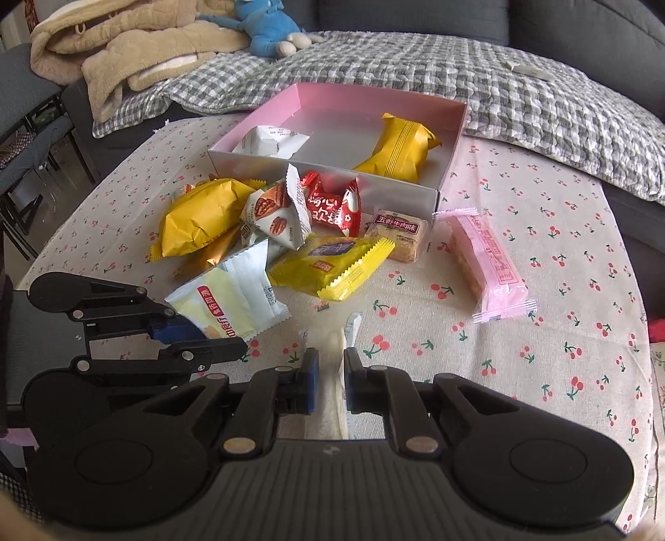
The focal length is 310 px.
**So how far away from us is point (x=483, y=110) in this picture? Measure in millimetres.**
322 millimetres from the camera.

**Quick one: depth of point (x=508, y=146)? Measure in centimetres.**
Close to 33 centimetres.

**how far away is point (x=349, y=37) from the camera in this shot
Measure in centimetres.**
Close to 59 centimetres.

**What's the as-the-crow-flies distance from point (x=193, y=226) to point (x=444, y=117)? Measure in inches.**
roughly 13 inches

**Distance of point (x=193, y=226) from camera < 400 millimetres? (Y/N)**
Y.

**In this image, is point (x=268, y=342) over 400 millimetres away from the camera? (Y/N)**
N.

